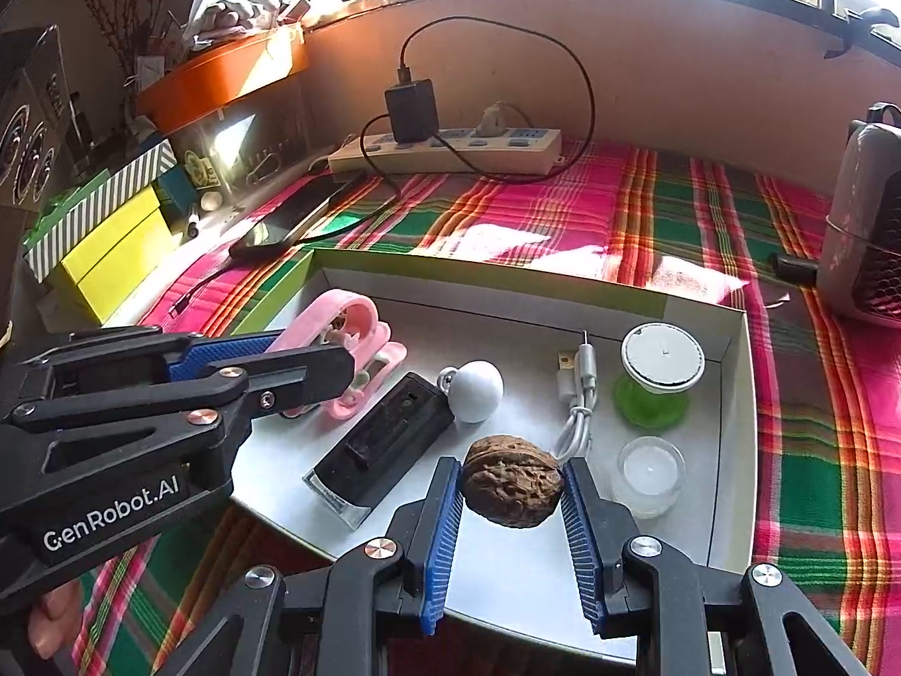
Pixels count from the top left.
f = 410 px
**How must the small white ball located at (475, 391) translate in the camera frame (left/right, up/down, forward/back) to arrive where the wrinkled brown walnut located at (511, 484) is?
[A] right 1 in / up 1 in / back 2 in
[B] right 1 in / down 1 in / back 2 in**
B

**Does the small white ball measure narrower than 0.4 in?
[A] No
[B] Yes**
A

